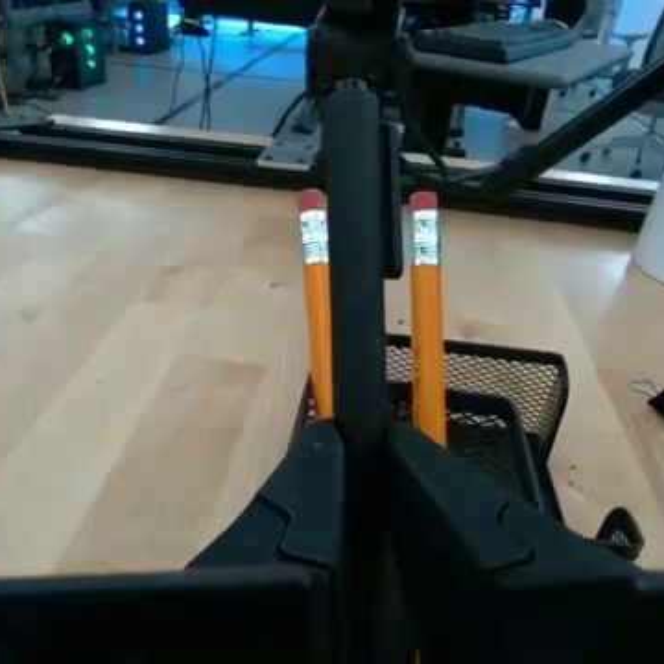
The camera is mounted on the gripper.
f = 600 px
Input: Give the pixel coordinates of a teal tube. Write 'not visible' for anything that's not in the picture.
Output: not visible
